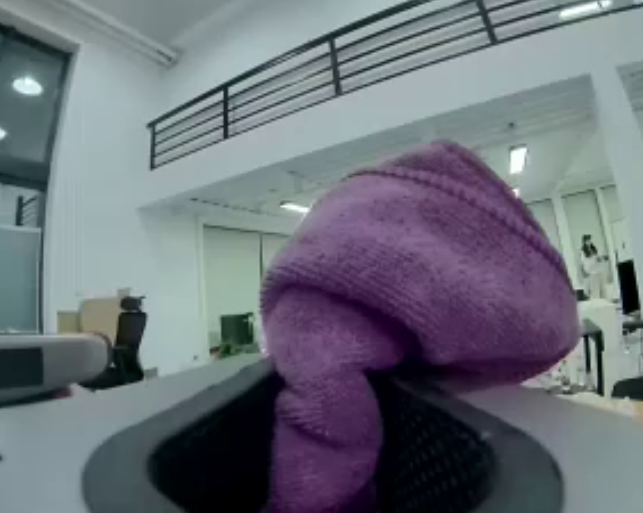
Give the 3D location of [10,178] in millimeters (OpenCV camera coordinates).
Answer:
(-3616, -720, 3140)

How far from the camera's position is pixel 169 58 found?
4399 mm

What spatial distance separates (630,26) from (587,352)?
254.2 centimetres

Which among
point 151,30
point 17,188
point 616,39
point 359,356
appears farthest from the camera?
point 151,30

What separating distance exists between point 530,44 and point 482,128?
1.15 meters

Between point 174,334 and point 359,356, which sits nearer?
point 359,356

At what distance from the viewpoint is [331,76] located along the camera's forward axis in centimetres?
311.0

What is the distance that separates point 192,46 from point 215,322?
4.19 meters

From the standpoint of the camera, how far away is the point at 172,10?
3.79m

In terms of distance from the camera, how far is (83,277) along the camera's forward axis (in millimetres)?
3690

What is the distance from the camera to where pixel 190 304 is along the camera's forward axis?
4.92 metres

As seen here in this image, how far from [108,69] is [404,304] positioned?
545.5 cm

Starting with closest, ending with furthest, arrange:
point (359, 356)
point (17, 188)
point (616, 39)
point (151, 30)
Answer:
point (359, 356) < point (616, 39) < point (17, 188) < point (151, 30)

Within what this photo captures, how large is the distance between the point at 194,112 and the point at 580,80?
415.9 centimetres

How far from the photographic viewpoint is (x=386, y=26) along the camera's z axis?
281.7cm

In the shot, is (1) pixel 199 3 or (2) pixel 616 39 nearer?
(2) pixel 616 39

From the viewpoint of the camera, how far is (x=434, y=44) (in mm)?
2600

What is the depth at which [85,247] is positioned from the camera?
3726 millimetres

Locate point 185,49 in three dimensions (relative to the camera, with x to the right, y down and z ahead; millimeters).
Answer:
(-2084, -3023, 4343)

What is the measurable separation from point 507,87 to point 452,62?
0.50 meters

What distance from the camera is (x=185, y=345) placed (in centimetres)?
475.6

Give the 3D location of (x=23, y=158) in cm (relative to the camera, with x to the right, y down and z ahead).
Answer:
(-357.3, -99.8, 326.1)

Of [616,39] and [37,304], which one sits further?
[37,304]
